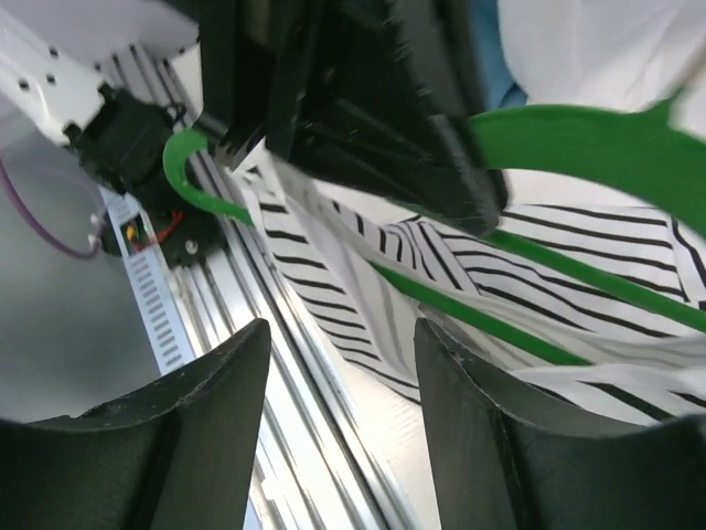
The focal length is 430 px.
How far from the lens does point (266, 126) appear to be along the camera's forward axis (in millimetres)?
143

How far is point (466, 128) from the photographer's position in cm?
12.9

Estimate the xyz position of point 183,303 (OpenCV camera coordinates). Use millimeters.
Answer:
(-180, 36, 457)

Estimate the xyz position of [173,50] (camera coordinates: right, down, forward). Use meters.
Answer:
(-0.268, -0.327, 0.641)

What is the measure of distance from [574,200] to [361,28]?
363 millimetres

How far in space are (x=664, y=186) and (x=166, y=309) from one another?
0.45 metres

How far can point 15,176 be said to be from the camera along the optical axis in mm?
599

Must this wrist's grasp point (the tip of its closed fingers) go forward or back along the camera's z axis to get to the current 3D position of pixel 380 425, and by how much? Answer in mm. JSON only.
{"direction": "forward", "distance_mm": 225}

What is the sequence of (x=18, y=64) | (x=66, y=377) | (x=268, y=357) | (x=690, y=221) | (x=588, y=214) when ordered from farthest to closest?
1. (x=66, y=377)
2. (x=588, y=214)
3. (x=18, y=64)
4. (x=268, y=357)
5. (x=690, y=221)

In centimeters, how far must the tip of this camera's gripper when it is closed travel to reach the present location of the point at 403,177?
5.7

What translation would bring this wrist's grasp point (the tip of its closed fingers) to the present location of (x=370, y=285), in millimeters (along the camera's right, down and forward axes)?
(12, -12, 61)

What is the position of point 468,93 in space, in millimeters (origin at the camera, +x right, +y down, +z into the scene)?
(34, -52, 128)

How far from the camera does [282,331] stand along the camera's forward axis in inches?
16.76

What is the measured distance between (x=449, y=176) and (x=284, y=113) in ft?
0.18

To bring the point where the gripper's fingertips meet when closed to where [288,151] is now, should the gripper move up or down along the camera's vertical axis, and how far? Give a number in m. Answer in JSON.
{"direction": "up", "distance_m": 0.060}

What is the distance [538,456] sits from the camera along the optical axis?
5.5cm

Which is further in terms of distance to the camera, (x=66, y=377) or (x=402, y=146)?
(x=66, y=377)

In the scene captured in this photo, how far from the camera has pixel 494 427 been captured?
72 mm

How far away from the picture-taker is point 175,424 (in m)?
0.07

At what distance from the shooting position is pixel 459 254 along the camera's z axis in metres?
0.38

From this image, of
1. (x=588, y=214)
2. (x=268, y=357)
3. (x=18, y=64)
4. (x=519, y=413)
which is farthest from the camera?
(x=588, y=214)

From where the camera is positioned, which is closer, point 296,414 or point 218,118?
point 218,118

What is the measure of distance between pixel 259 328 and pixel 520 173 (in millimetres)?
376

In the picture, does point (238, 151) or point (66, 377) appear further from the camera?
point (66, 377)

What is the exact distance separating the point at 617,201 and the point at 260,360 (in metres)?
0.40

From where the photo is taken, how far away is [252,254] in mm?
467

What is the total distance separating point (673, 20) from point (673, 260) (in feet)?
0.94
